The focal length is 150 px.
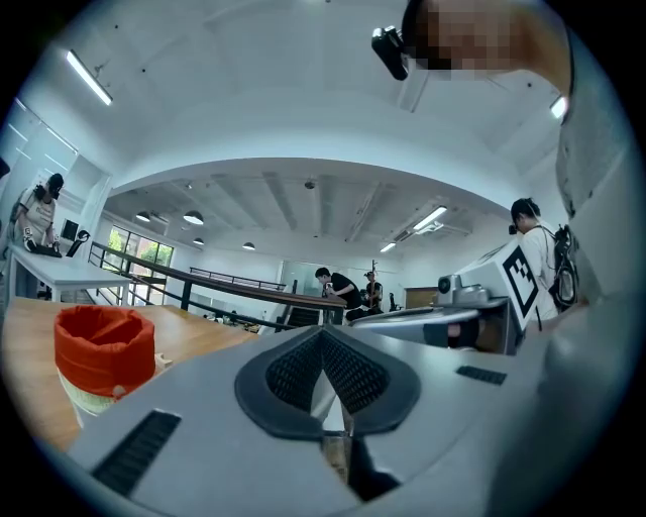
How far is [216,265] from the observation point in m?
5.739

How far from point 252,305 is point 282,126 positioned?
6.670m

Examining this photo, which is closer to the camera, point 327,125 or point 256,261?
point 327,125

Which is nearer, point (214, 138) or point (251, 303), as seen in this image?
point (214, 138)

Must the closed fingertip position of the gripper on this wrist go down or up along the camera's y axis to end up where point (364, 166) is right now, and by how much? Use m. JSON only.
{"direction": "up", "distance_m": 0.816}

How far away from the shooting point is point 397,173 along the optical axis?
1.201 meters

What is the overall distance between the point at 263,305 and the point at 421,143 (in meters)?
7.003

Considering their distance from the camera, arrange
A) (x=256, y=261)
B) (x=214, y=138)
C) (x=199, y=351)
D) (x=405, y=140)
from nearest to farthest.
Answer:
(x=199, y=351), (x=405, y=140), (x=214, y=138), (x=256, y=261)

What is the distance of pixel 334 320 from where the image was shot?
963 millimetres

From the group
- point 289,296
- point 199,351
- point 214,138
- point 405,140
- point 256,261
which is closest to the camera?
point 199,351

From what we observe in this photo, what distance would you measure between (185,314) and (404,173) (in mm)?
1977

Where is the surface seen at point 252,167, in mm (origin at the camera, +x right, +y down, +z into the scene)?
(-700, -877, 1356)

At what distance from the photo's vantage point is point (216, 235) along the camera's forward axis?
5.923 metres

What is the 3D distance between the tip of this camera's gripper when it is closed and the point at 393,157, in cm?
156.3

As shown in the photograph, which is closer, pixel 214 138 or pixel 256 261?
pixel 214 138

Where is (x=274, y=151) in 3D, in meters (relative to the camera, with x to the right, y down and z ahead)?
(-0.444, -0.948, 1.240)

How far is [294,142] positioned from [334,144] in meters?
0.383

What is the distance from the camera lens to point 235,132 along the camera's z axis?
1.345 meters

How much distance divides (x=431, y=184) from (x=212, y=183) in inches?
190.60

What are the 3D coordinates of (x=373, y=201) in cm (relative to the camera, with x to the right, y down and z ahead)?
(135.0, -132.8, 368.9)

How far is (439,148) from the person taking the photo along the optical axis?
1184 millimetres

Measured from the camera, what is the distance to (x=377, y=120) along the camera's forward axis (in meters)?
1.239

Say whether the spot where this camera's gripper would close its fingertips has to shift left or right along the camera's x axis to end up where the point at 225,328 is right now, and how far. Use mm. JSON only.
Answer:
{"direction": "left", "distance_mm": 535}

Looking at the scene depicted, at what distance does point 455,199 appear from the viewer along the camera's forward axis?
1.317 metres

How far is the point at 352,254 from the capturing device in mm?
6001

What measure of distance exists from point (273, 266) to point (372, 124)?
551.2 centimetres

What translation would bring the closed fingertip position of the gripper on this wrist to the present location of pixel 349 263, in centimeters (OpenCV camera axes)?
(110.9, 34.6, 582.0)
